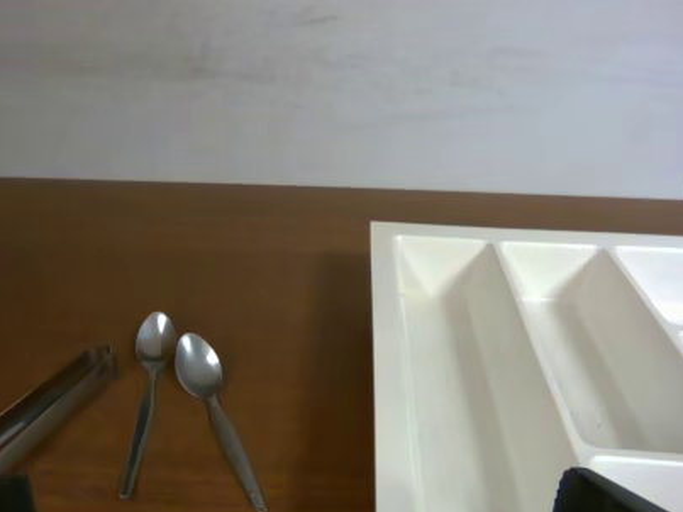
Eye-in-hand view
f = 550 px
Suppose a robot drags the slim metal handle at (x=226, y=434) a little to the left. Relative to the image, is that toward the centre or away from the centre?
away from the centre
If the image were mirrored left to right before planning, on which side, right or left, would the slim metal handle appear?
right
